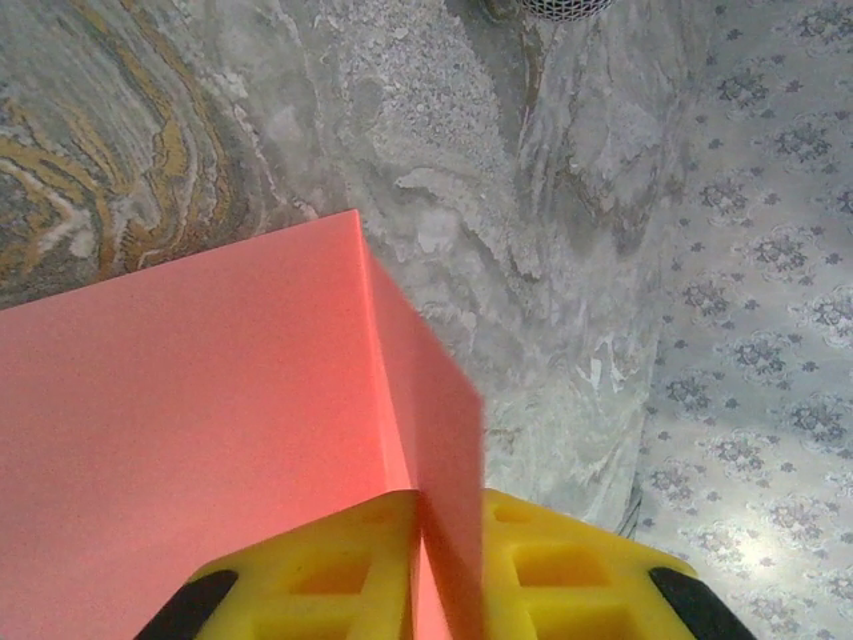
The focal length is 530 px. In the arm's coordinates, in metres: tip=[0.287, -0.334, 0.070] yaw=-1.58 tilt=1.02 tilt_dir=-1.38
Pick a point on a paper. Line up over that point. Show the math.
Paper: pixel (201, 427)
Spot straight below the gripper: (248, 441)
Error right in the picture ≈ -0.010 m
Error up in the picture ≈ 0.007 m
Picture right, in the arm's axes = (cos(yaw), sin(yaw)) = (cos(-1.58), sin(-1.58)) = (-0.009, -1.000)
Picture up, in the arm's axes = (-sin(yaw), cos(yaw)) = (1.000, -0.009)
Move = error right * picture right + error up * picture up = -0.010 * (-0.009, -1.000) + 0.007 * (1.000, -0.009) = (0.007, 0.010) m
Target = tip + move = (0.287, -0.334) + (0.007, 0.010) = (0.294, -0.324) m
Distance to move = sqrt(0.007^2 + 0.010^2) = 0.012 m
Lined up already (within 0.02 m)? 0.012 < 0.02, so yes
